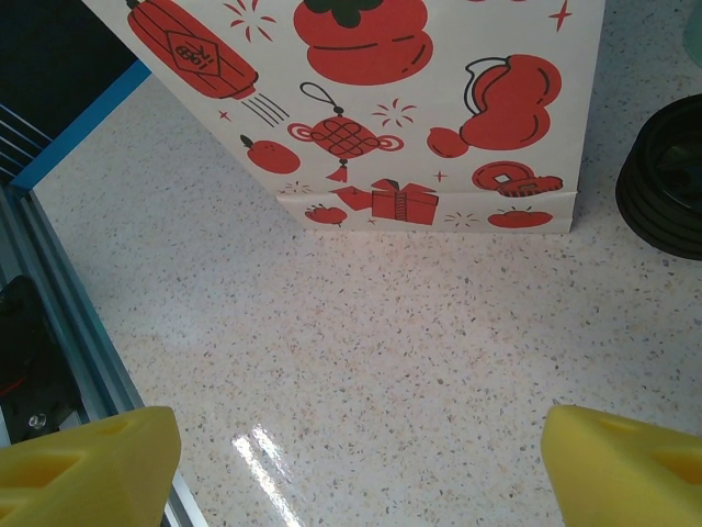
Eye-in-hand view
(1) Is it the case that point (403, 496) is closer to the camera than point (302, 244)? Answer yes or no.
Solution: Yes
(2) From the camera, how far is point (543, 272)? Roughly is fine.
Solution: Along the camera's viewing axis, point (543, 272) is 29 centimetres out.
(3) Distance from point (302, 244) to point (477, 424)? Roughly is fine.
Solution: The distance separating point (477, 424) and point (302, 244) is roughly 20 centimetres.
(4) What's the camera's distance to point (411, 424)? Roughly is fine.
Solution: Along the camera's viewing axis, point (411, 424) is 28 centimetres out.
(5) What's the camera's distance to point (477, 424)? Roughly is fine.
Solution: By my estimate, point (477, 424) is 27 centimetres from the camera.
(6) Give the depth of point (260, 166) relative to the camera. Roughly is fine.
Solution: The image puts point (260, 166) at a depth of 29 centimetres.
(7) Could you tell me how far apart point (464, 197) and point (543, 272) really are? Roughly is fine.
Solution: Measured point to point, point (464, 197) and point (543, 272) are 8 centimetres apart.
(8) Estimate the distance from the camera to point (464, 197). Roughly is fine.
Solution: Point (464, 197) has a depth from the camera of 28 centimetres.
